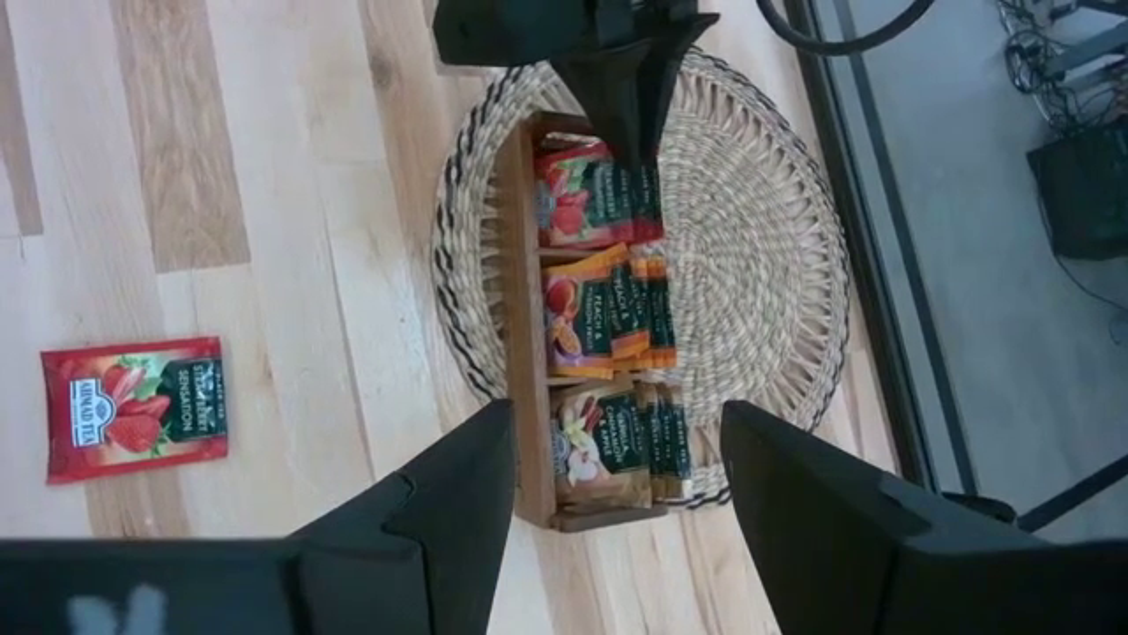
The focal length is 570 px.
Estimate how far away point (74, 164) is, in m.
0.295
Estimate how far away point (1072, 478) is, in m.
2.061
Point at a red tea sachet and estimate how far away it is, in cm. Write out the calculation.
Pixel: (134, 394)
Endpoints: (128, 346), (139, 469)
Size in the image = sqrt((139 - 128)**2 + (469 - 346)**2) = 123 px
Physical size ~ 6.3 cm
Distance from the camera = focal length * physical size / size in the image = 570 * 6.3 / 123 = 29.2 cm
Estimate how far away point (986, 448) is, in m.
1.890
